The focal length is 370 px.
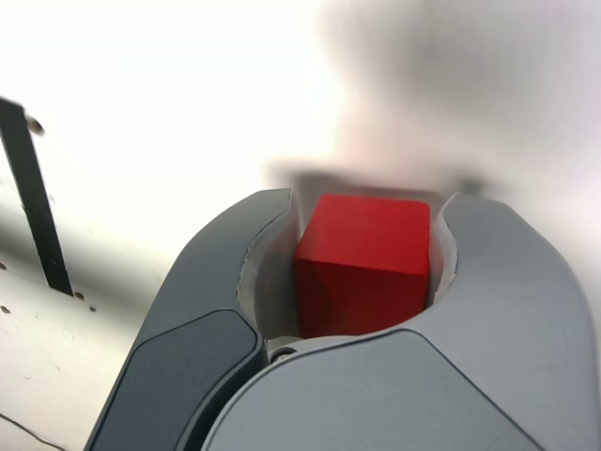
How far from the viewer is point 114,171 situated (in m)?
0.19

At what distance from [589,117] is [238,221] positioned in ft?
0.39

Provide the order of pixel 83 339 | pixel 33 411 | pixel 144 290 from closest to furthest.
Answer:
pixel 144 290, pixel 83 339, pixel 33 411

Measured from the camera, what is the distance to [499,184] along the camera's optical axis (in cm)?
13.9

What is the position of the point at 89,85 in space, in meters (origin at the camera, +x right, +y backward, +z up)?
(-0.091, -0.160, 0.062)

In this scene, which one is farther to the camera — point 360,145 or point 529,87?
point 360,145

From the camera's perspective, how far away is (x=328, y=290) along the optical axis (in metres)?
0.12

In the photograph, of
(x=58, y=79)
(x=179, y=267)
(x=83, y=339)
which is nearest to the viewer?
(x=179, y=267)

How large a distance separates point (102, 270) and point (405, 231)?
0.21 metres

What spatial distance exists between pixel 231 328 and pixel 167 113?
0.391 ft

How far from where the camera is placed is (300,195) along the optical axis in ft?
0.55

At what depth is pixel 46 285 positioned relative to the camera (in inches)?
10.66

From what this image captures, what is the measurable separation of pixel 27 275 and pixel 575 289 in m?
0.32

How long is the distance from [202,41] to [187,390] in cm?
12.3

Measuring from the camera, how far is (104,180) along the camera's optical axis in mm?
192

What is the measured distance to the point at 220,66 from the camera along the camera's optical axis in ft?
0.46

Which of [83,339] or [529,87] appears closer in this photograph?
[529,87]

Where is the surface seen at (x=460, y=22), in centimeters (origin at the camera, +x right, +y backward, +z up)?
(5.1, -11.3, 6.3)

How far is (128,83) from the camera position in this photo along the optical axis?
15.5 centimetres

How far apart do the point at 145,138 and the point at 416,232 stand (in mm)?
128

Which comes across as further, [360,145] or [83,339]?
[83,339]

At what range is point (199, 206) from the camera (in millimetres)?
185

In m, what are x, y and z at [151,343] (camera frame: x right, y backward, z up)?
(-0.028, -0.071, -0.023)
